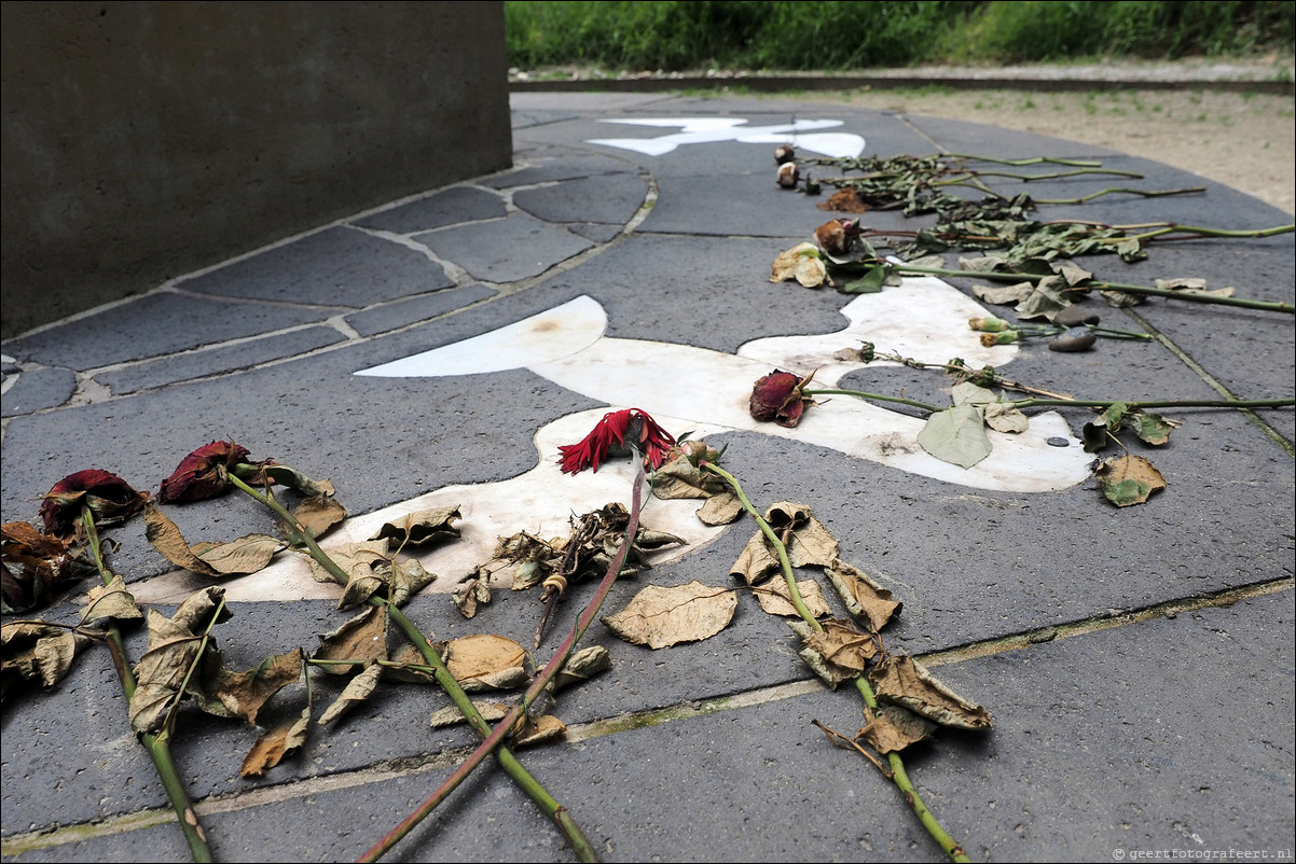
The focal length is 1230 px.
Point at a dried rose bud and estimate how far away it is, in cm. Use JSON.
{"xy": [205, 473], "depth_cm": 62.4}
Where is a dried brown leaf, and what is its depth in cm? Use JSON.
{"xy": [674, 614], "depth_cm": 53.7}
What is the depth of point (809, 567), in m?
0.56
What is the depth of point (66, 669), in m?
0.51
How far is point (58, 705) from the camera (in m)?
0.50
